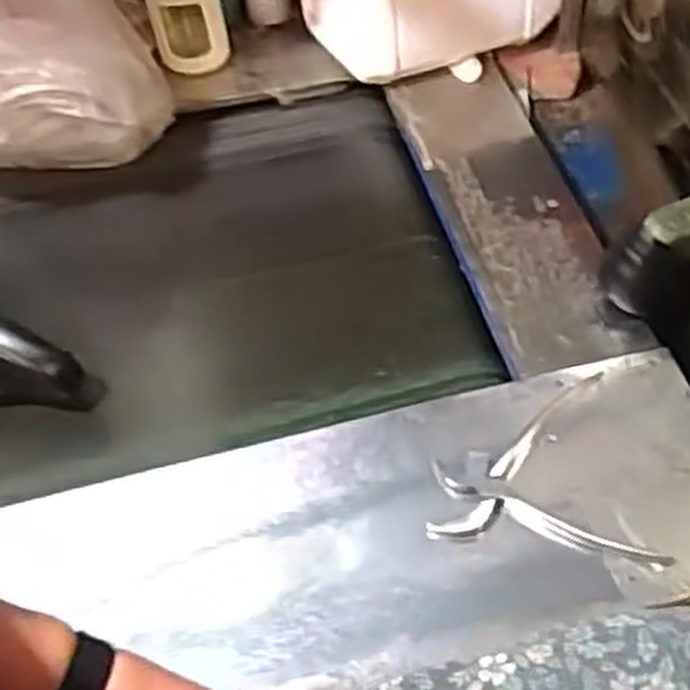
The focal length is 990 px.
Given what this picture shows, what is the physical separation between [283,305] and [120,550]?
0.947 ft

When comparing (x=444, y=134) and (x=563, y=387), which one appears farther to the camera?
(x=444, y=134)

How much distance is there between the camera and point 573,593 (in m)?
0.693

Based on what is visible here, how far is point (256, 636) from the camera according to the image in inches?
27.41

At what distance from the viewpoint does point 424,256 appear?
941 mm

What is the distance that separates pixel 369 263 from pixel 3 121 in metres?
0.337

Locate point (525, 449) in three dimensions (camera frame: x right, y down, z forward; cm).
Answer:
(14.2, 8.3, 76.2)

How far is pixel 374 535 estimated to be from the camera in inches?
28.59

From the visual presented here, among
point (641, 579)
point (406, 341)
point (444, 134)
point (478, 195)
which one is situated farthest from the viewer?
point (444, 134)

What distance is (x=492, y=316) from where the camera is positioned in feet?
2.823

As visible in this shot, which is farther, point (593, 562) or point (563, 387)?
point (563, 387)

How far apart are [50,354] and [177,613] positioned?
0.264 m

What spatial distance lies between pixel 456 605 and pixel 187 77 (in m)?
0.708

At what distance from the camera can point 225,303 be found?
943mm

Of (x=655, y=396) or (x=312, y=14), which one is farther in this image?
(x=312, y=14)

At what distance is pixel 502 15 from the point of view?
1.098m

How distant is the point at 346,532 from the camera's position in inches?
28.50

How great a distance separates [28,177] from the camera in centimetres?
107.4

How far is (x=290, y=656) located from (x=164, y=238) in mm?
485

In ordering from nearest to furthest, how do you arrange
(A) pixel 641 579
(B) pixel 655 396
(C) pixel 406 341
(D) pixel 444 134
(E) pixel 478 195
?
(A) pixel 641 579 → (B) pixel 655 396 → (C) pixel 406 341 → (E) pixel 478 195 → (D) pixel 444 134

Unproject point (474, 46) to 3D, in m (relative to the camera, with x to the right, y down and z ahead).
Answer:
(0.147, -0.331, 1.113)

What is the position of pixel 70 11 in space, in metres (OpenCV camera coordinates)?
(-0.241, -0.299, 0.967)

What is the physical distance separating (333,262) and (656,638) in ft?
1.578
